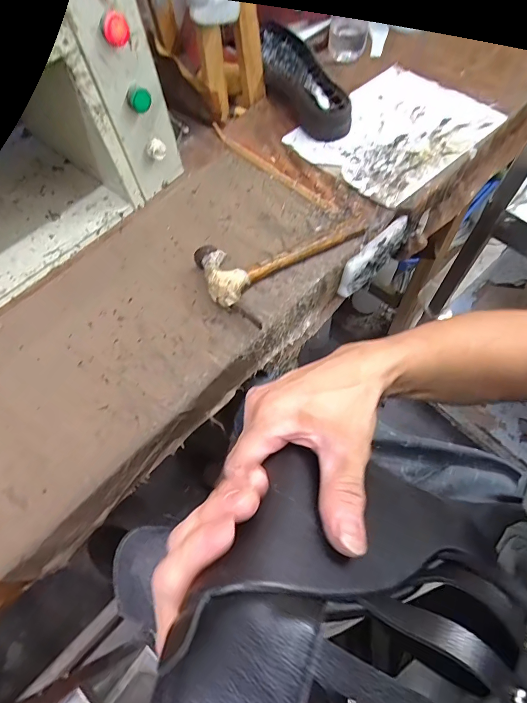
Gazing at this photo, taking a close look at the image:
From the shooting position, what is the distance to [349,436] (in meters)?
0.218

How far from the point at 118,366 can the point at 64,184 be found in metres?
0.354

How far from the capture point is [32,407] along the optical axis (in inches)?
18.24

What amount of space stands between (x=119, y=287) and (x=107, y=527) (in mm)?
635

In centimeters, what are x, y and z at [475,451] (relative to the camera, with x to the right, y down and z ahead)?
(27.2, 12.9, 50.0)

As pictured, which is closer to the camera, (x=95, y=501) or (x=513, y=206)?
(x=95, y=501)

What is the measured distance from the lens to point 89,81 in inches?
17.80

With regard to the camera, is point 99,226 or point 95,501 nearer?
point 95,501

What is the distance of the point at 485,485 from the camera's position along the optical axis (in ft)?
1.533

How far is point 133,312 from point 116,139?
0.755 feet

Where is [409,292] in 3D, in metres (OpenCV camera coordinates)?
(0.375, -0.152, 1.001)

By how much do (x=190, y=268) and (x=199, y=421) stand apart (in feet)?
0.689

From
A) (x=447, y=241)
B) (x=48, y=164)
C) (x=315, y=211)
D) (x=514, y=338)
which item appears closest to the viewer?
(x=514, y=338)

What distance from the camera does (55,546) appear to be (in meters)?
0.424

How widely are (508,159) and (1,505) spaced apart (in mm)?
945

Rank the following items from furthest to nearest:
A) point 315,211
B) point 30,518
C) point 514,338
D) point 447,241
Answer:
point 447,241 → point 315,211 → point 30,518 → point 514,338

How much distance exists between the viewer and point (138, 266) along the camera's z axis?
1.816 ft

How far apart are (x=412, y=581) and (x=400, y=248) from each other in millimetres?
522

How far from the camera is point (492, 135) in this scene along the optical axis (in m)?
0.606

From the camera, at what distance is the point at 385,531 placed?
21.4 cm

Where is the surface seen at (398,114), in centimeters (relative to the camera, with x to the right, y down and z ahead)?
(22.6, -39.6, 65.1)

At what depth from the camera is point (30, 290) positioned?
542mm
